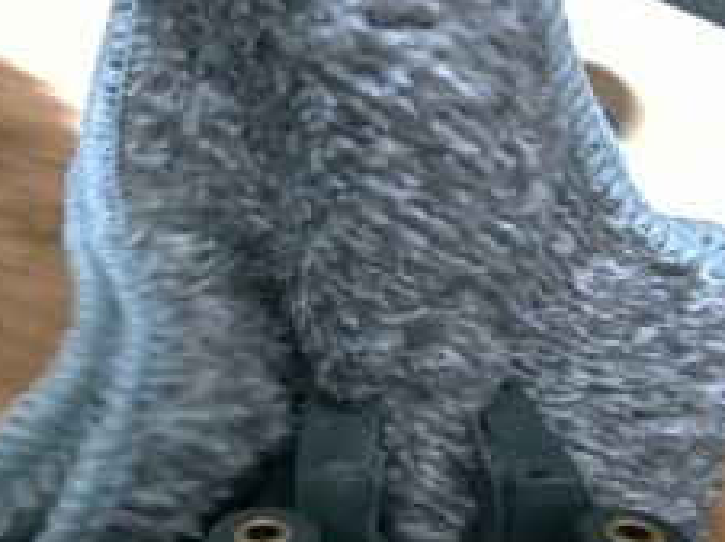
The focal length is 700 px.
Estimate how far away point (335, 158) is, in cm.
8.4
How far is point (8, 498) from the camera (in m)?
0.093
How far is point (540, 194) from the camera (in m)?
0.094
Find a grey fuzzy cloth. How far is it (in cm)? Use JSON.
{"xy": [367, 226], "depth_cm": 8.5}
